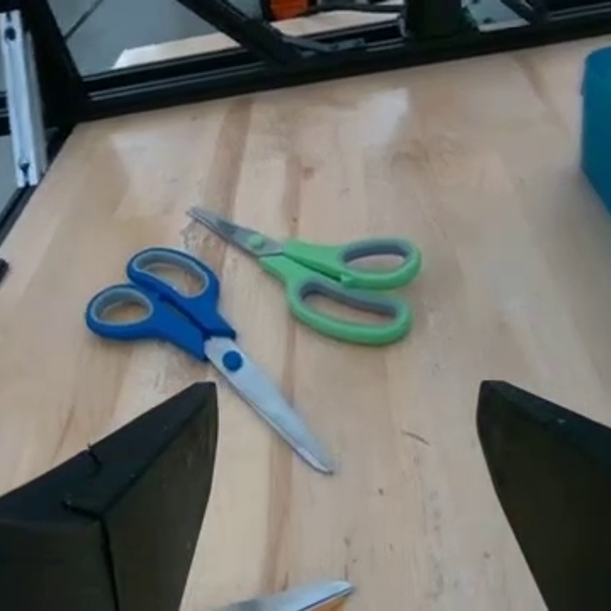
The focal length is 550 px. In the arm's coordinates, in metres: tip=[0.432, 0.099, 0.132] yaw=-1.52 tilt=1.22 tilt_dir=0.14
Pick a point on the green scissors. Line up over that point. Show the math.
Green scissors: at (331, 279)
Spot straight below the gripper: below the image
Gap right in the image ≈ -0.013 m
Gap up in the image ≈ 0.175 m
Image right, in the arm's axes = (cos(yaw), sin(yaw)) = (cos(-1.52), sin(-1.52)) = (0.051, -0.999)
Image up, in the arm's axes = (-sin(yaw), cos(yaw)) = (0.999, 0.051)
Move = gap right * image right + gap up * image up = -0.013 * (0.051, -0.999) + 0.175 * (0.999, 0.051) = (0.174, 0.022) m
Goal = tip + move = (0.432, 0.099) + (0.174, 0.022) = (0.606, 0.121) m
Length of the move = sqrt(0.174^2 + 0.022^2) = 0.175 m
Lined up already (within 0.02 m)? 0.175 >= 0.02, so no
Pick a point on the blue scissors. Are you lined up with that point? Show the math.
Blue scissors: at (179, 323)
Spot straight below the gripper: below the image
Gap right in the image ≈ -0.100 m
Gap up in the image ≈ 0.157 m
Image right, in the arm's axes = (cos(yaw), sin(yaw)) = (cos(-1.52), sin(-1.52)) = (0.051, -0.999)
Image up, in the arm's axes = (-sin(yaw), cos(yaw)) = (0.999, 0.051)
Move = gap right * image right + gap up * image up = -0.100 * (0.051, -0.999) + 0.157 * (0.999, 0.051) = (0.152, 0.108) m
Goal = tip + move = (0.432, 0.099) + (0.152, 0.108) = (0.584, 0.207) m
Length of the move = sqrt(0.152^2 + 0.108^2) = 0.186 m
Lined up (within 0.02 m)? 0.186 >= 0.02, so no
